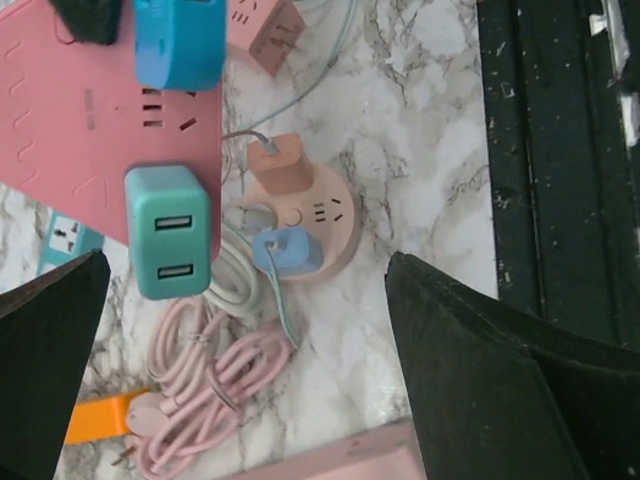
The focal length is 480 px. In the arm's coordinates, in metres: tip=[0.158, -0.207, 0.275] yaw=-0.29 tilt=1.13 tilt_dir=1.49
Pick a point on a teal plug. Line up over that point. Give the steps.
Teal plug: pixel (166, 202)
Where the gripper would land: (397, 292)
Offset right in the picture ~ -0.030 m
Offset up in the picture ~ 0.022 m
Picture right, in the arm's axes = (cos(yaw), sin(yaw)) = (cos(-0.29), sin(-0.29)) = (0.958, -0.286)
Picture up, in the arm's axes = (-sin(yaw), cos(yaw)) = (0.286, 0.958)
Move = offset right * picture right + offset up * picture up = -0.030 * (0.958, -0.286) + 0.022 * (0.286, 0.958) = (-0.022, 0.030) m
Target = tip + move = (0.158, -0.207) + (-0.022, 0.030) = (0.136, -0.177) m
Distance to move = sqrt((-0.022)**2 + 0.030**2) = 0.037 m
Already lined up (within 0.02 m)? 0.037 >= 0.02, so no
